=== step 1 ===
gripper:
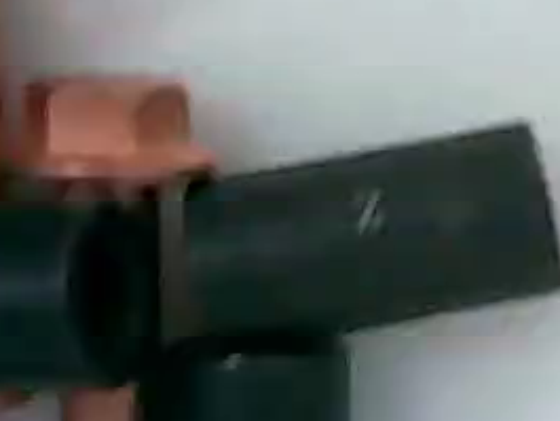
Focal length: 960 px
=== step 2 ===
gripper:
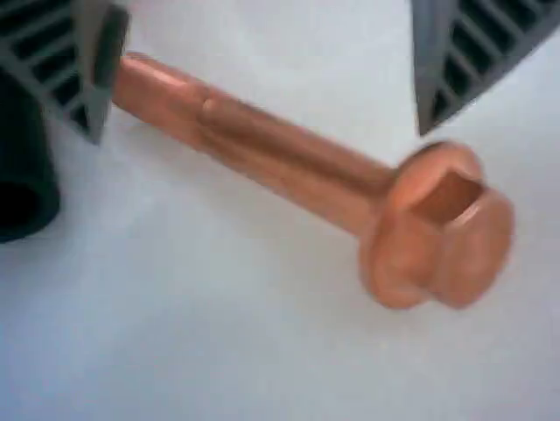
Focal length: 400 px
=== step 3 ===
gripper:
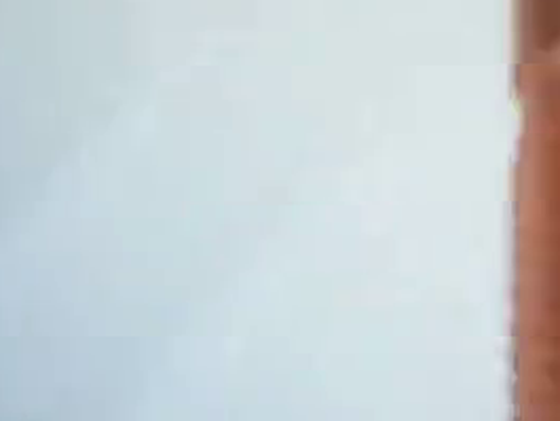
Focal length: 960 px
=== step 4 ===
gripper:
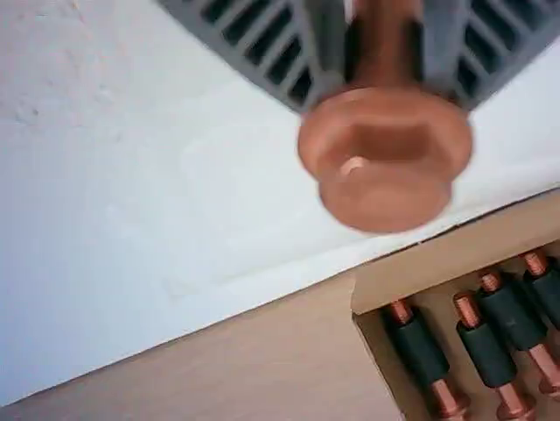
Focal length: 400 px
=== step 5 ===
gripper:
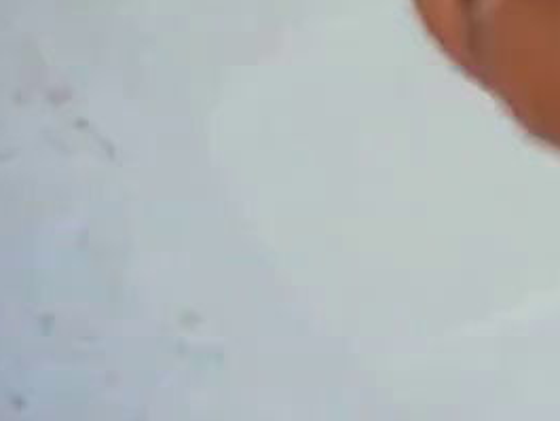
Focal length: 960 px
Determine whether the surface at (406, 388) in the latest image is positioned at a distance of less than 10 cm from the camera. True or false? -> False.
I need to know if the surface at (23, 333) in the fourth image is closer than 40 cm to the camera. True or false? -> True.
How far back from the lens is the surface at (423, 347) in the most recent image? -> Estimated at 26.1 cm.
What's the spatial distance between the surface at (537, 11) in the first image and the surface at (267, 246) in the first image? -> I'd say 8.1 cm.
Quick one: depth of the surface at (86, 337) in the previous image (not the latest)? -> I'd estimate 30.1 cm.
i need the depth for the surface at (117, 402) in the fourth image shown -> The surface at (117, 402) in the fourth image shown sits about 29.9 cm away.
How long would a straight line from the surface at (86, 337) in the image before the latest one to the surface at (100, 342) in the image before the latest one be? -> Somewhere around 1.2 cm.
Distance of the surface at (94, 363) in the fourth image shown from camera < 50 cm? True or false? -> True.
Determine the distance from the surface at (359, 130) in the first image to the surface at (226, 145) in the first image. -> It comes to 2.8 cm.
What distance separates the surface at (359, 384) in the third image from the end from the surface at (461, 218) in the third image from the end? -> The distance is about 4.5 cm.
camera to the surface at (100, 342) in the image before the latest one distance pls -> Somewhere near 30.1 cm.
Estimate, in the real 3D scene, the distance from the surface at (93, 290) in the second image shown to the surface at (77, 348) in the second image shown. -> Around 2.5 cm, point to point.
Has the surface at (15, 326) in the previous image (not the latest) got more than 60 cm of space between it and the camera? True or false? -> False.
